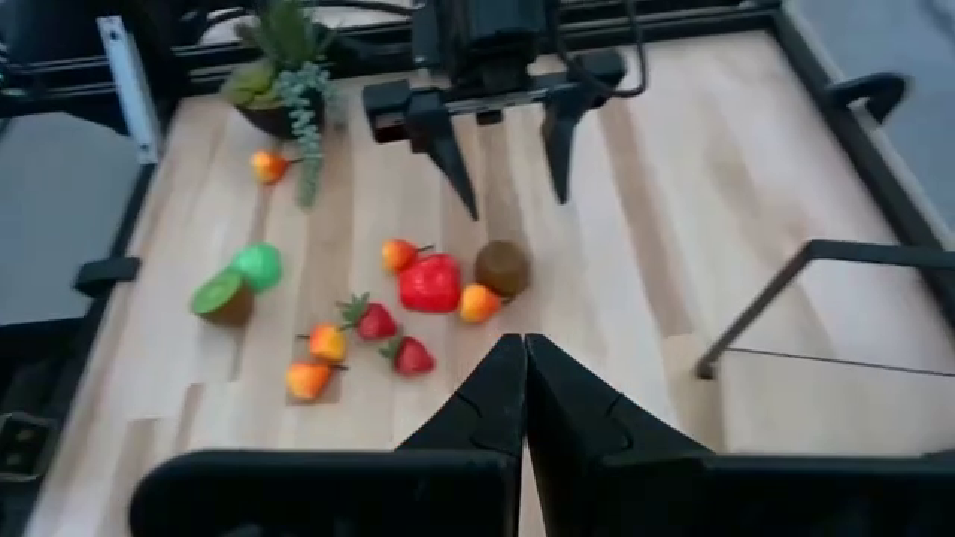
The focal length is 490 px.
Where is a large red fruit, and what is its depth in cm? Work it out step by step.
Location: (429, 281)
Edge pixels: (399, 283), (460, 283)
Span in pixels = 460 - 399 = 61 px
Actual span ≈ 5.4 cm
Distance from the camera = focal length * actual span / span in pixels = 490 * 5.4 / 61 = 43.4 cm
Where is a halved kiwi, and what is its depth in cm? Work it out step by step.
Location: (224, 300)
Edge pixels: (198, 288), (252, 306)
Span in pixels = sqrt((252 - 198)^2 + (306 - 288)^2) = 57 px
Actual span ≈ 4.9 cm
Distance from the camera = focal length * actual span / span in pixels = 490 * 4.9 / 57 = 42.1 cm
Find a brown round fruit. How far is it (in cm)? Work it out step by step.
Location: (502, 266)
Edge pixels: (479, 253), (529, 283)
Span in pixels = sqrt((529 - 479)^2 + (283 - 253)^2) = 58 px
Actual span ≈ 5.0 cm
Distance from the camera = focal length * actual span / span in pixels = 490 * 5.0 / 58 = 42.2 cm
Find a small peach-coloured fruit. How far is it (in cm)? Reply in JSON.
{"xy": [479, 299], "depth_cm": 40.1}
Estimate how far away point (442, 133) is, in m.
0.321
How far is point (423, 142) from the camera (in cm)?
33.3
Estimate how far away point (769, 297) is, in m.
0.267
